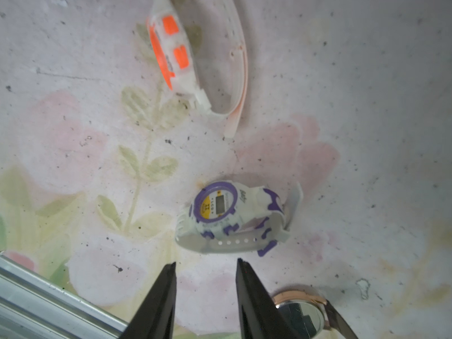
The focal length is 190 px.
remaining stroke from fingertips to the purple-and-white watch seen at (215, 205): 2 centimeters
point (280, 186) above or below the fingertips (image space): above
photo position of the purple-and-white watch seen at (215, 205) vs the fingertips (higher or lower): higher
